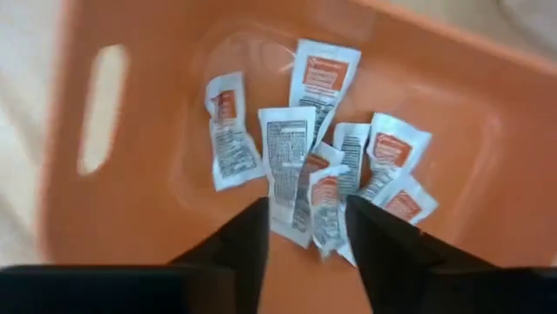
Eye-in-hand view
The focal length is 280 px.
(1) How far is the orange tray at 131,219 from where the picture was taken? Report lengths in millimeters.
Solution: about 134 millimeters
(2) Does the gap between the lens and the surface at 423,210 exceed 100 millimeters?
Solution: yep
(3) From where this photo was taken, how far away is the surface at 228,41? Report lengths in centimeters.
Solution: about 14.9 centimeters
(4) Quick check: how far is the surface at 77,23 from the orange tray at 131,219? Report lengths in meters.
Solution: about 0.088 meters
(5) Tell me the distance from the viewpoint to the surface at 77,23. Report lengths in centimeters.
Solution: about 7.9 centimeters
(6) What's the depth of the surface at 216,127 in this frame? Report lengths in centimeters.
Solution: about 16.0 centimeters
